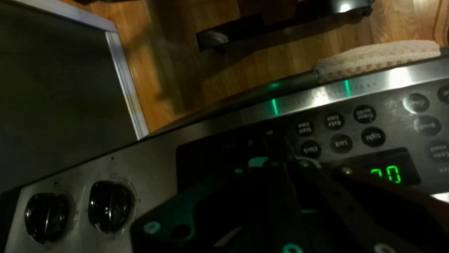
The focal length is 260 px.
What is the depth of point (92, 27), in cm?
101.5
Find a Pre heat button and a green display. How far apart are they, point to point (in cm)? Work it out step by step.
Pre heat button: at (363, 113), depth ~ 22.3 cm
Green display: at (391, 172), depth ~ 20.1 cm
Gap across the image ~ 4.8 cm
Depth gap = 22.3 - 20.1 = 2.2 cm
Straight-line distance = sqrt(gap across the image**2 + depth gap**2) = sqrt(4.8**2 + 2.2**2) = 5.3 cm
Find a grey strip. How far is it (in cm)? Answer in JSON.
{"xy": [124, 73], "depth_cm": 113.7}
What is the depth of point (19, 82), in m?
0.681
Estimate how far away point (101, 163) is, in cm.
28.7
